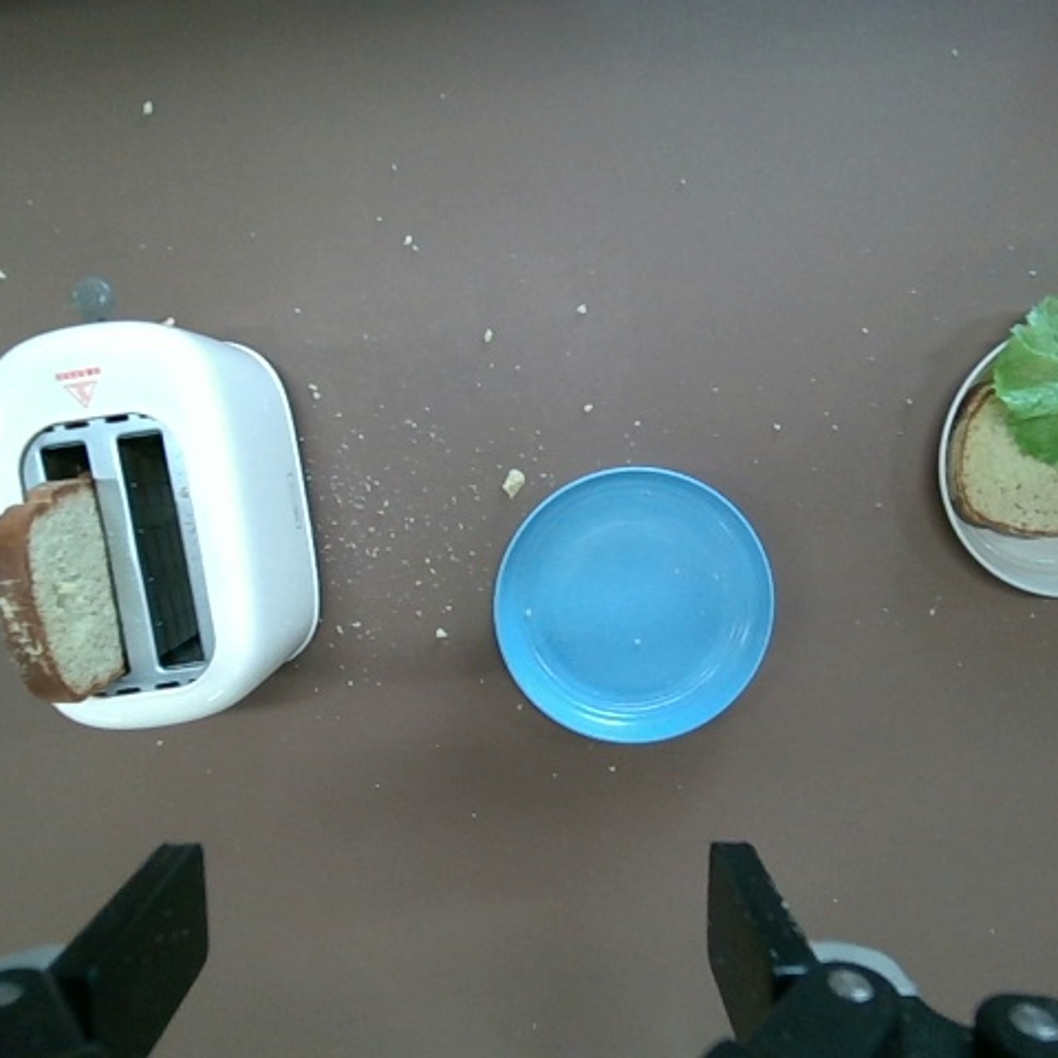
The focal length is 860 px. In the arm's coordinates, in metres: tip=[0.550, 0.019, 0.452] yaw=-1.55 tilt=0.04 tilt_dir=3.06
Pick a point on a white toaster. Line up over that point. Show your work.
White toaster: at (234, 505)
Where the gripper would land: (503, 540)
Offset right in the image ≈ -0.142 m
Offset up in the image ≈ 0.043 m
Image right, in the arm's axes = (cos(yaw), sin(yaw)) = (cos(-1.55), sin(-1.55)) = (0.021, -1.000)
Image up, in the arm's axes = (-sin(yaw), cos(yaw)) = (1.000, 0.021)
Move = offset right × image right + offset up × image up = -0.142 × (0.021, -1.000) + 0.043 × (1.000, 0.021) = (0.040, 0.143) m
Goal = tip + move = (0.550, 0.019) + (0.040, 0.143) = (0.590, 0.162) m
Length of the move = √(0.040² + 0.143²) = 0.148 m
Lined up before the move (within 0.02 m)? 0.148 ≥ 0.02, so no
